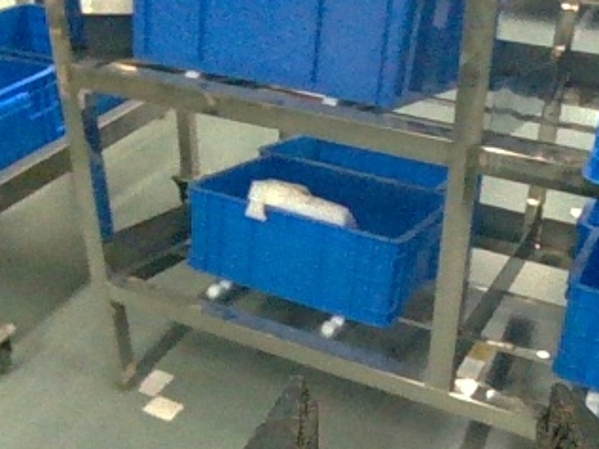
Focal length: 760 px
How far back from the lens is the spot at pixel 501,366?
I'd estimate 149.8 cm.
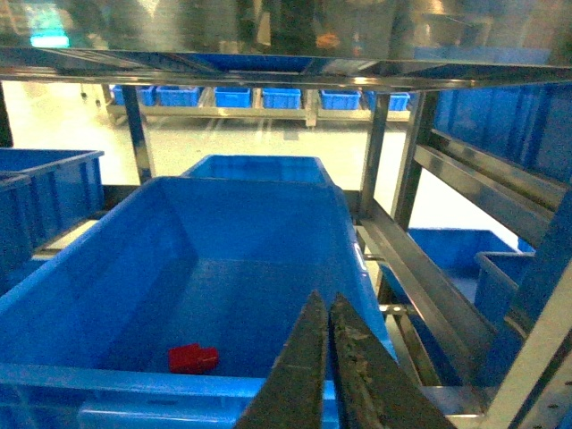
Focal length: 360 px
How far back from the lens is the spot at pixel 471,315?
I'd estimate 52.9 cm.
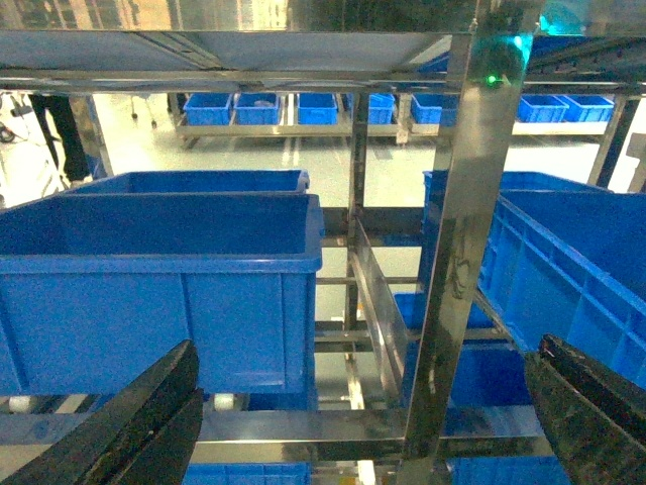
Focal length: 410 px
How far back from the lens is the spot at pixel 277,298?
I'd estimate 42.3 cm.
